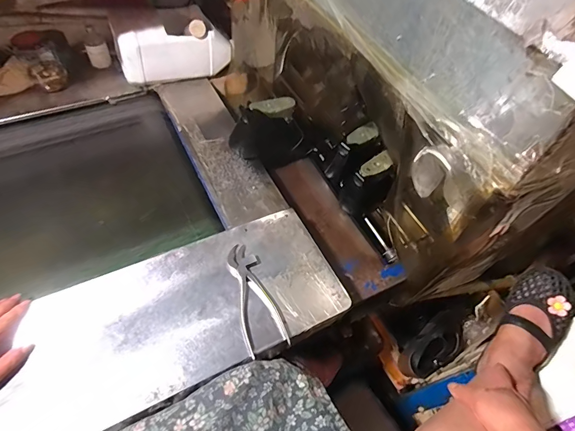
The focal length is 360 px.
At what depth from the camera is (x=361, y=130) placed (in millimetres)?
811

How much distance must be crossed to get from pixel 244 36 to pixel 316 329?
743 mm

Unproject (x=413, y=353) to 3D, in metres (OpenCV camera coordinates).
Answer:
(0.315, 0.345, 0.912)

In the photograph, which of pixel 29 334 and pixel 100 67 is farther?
pixel 100 67

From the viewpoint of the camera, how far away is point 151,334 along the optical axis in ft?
1.838

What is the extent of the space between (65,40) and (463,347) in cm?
129.7

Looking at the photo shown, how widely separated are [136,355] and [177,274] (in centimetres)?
13.4

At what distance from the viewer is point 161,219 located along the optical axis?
27.40 inches

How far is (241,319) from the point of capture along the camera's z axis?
57.8 centimetres

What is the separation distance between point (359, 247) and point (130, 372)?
483 mm

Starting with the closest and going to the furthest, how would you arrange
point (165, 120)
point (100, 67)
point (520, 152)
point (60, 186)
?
point (520, 152) → point (60, 186) → point (165, 120) → point (100, 67)

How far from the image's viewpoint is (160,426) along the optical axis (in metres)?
0.469

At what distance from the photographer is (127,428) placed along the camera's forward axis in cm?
48.5

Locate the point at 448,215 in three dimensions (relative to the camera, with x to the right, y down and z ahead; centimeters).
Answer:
(22.5, 0.0, 50.8)

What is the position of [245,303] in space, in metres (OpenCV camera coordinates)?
(-0.068, 0.143, 0.596)

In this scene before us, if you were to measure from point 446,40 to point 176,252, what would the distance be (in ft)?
1.631

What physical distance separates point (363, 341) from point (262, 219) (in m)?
0.517

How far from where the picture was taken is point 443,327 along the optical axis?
93.3 centimetres

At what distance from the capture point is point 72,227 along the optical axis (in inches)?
27.06

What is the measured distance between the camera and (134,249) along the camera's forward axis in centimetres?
65.8

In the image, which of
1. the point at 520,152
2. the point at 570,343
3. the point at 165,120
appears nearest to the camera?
the point at 520,152

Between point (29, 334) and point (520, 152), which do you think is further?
point (29, 334)
